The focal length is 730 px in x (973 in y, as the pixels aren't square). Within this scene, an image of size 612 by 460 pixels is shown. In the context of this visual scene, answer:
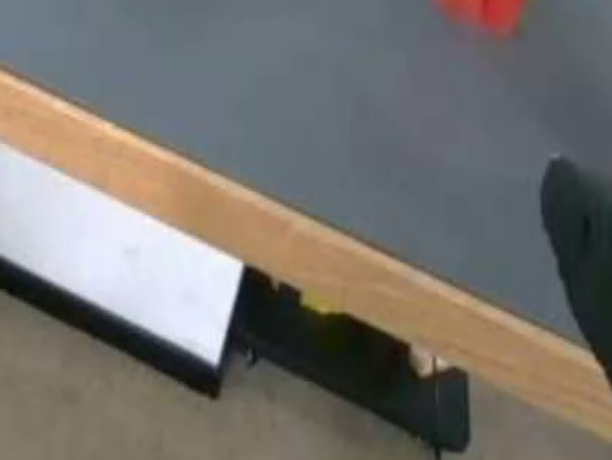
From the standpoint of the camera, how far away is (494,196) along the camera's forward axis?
327 millimetres

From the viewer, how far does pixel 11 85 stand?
26.8 cm

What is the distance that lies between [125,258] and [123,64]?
3.048 feet

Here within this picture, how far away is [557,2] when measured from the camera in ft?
1.740

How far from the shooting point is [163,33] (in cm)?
32.5

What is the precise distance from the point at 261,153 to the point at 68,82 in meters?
0.081

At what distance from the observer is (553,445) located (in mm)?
1491

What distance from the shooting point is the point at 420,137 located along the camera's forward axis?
34.1 centimetres

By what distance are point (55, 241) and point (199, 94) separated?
980mm

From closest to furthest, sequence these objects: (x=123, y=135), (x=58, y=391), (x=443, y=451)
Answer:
(x=123, y=135) → (x=58, y=391) → (x=443, y=451)

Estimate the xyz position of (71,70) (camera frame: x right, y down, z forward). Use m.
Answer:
(-0.096, -0.049, 0.283)

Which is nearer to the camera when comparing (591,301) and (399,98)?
(591,301)

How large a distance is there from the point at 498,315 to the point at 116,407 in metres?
0.995

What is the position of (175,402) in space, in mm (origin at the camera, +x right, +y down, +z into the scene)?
(-225, 220, 1222)

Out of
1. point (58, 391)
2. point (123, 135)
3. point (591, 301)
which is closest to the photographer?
point (591, 301)

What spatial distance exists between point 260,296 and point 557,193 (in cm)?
127.5

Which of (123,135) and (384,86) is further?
(384,86)

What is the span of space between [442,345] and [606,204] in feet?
0.560

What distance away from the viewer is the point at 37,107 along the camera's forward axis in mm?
271

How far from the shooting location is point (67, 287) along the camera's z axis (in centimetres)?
123.4

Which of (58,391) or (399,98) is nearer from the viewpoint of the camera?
(399,98)

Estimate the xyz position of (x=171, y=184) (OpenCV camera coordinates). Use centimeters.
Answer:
(-5.3, -1.3, 27.6)

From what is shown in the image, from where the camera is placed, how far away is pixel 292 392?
1.329 m
